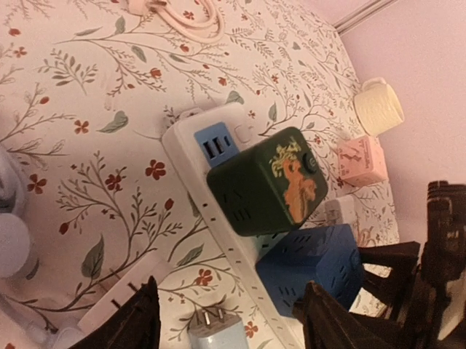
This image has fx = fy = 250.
(1) Tell me the name of whichever is closer to the gripper's fingertips, the pink cube located at column 361, row 159 or the plug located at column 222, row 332.
Solution: plug
(2) Horizontally, relative to the dark green cube located at column 267, row 189, is the pink cube located at column 361, row 159 left or right in the picture?
Solution: right
(3) Regarding the picture, is the plug down or up from the dark green cube located at column 267, row 189?
Solution: down
(4) If we drive the gripper forward 3.8 cm, do the fingertips stop short of the point where they'd be even with the dark green cube located at column 267, row 189? Write 1 for yes and 0 for no.
Solution: 1
